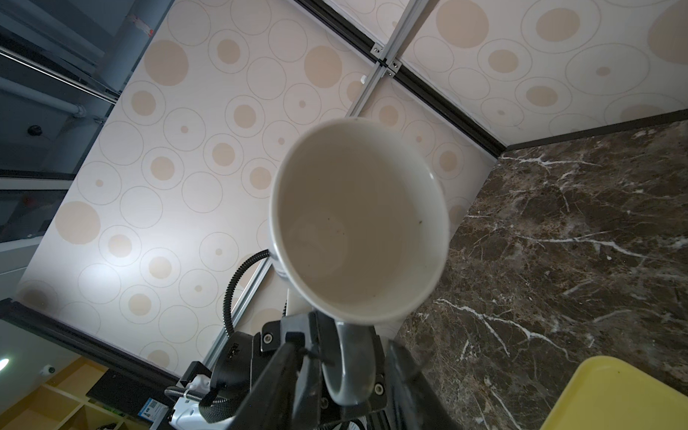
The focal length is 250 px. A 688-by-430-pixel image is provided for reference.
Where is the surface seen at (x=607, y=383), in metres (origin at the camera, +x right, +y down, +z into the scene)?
(0.312, 0.187, 0.302)

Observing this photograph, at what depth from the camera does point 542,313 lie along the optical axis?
1.337 ft

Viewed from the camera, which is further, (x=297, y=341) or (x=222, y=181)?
(x=222, y=181)

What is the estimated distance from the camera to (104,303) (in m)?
0.66

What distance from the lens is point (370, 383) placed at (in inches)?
4.58

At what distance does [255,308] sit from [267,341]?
23.14 inches

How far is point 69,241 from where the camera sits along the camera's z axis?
63.3 cm

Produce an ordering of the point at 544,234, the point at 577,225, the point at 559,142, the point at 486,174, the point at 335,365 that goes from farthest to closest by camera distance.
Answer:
the point at 486,174 → the point at 559,142 → the point at 544,234 → the point at 577,225 → the point at 335,365

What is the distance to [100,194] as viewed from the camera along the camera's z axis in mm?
634

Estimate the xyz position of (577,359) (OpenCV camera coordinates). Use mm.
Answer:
(313, 181, 341)

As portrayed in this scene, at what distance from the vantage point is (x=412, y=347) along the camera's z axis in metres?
0.64

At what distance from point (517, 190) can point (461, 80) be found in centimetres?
28.4

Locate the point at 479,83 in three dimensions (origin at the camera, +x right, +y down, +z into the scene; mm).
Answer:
(325, -295, 598)

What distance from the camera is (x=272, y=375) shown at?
0.243 ft

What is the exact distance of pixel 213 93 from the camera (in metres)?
0.65

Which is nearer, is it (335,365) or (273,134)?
(335,365)

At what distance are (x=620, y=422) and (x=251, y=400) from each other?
425 millimetres

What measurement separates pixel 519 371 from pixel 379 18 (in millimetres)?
722

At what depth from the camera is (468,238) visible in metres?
0.66

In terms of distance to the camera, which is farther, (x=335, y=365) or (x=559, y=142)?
(x=559, y=142)

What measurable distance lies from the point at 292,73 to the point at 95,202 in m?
0.60

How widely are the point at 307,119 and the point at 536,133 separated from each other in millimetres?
591

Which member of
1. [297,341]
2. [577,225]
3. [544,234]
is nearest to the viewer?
[297,341]
